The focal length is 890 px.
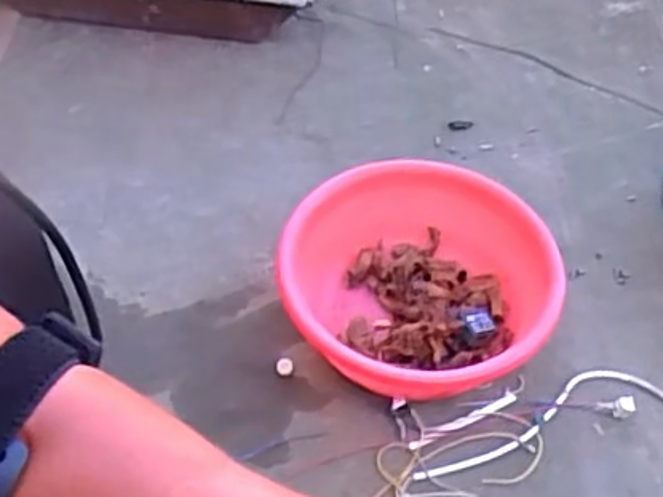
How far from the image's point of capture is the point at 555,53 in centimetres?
112.0

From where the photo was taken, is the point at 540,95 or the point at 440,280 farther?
the point at 540,95

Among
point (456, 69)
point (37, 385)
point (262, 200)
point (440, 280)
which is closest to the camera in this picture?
point (37, 385)

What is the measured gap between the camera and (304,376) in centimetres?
86.9

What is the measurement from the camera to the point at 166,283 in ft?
3.19

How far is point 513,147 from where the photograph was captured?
3.385 ft

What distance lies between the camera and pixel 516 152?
1.03 metres

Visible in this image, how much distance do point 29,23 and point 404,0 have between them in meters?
0.52

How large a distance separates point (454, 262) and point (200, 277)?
0.888 ft

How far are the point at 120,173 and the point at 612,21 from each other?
659 millimetres

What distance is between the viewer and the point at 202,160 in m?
1.07

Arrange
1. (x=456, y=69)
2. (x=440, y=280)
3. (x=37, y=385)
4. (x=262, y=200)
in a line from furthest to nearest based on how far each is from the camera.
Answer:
(x=456, y=69) → (x=262, y=200) → (x=440, y=280) → (x=37, y=385)

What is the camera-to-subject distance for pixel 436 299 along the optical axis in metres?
0.88

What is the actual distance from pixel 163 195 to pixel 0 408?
76.5 cm

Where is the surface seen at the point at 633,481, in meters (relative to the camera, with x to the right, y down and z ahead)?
(0.269, 0.207, 0.784)

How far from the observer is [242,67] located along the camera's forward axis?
1175 millimetres

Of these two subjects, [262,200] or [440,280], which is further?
[262,200]

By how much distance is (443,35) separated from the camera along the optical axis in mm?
1171

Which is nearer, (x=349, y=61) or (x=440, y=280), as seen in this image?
(x=440, y=280)

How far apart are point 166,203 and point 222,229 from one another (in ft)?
0.27

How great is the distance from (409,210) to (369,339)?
15.2cm

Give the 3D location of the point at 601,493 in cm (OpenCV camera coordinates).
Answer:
(23.8, 21.5, 78.1)

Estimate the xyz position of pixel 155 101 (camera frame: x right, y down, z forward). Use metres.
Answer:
(-0.224, -0.190, 1.166)
